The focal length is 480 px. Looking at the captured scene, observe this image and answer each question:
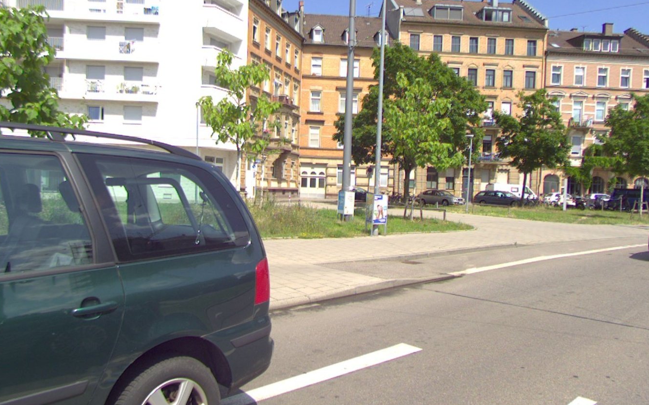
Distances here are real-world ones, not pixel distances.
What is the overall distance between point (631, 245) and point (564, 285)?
9.70 metres

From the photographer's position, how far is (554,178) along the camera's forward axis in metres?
55.5

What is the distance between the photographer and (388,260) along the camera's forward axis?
11.1 meters

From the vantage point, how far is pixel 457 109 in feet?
109

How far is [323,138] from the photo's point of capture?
51.1 meters

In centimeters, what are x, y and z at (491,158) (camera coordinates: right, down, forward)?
(1734, -445, 5295)

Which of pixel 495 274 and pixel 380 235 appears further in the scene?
pixel 380 235

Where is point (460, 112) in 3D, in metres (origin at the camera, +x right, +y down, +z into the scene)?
(9.92, -6.38, 37.01)

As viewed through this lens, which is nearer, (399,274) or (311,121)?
(399,274)

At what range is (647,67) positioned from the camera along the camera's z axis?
56491mm

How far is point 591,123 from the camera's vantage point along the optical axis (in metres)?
54.9

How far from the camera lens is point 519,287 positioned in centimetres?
853

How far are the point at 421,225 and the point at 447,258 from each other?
6.97 m

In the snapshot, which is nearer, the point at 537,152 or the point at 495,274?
the point at 495,274

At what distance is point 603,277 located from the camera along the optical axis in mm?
9819

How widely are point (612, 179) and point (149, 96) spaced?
49.4 m

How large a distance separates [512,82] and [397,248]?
157ft

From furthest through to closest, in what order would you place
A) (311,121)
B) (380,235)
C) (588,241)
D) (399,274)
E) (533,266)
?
(311,121)
(588,241)
(380,235)
(533,266)
(399,274)

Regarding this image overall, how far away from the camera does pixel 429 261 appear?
1155 cm

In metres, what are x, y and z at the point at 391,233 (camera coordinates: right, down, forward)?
(2.11, 0.95, 15.75)

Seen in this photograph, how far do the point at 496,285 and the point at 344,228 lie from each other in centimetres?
733

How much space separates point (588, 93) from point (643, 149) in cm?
2711

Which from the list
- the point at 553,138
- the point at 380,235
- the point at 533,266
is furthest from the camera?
the point at 553,138
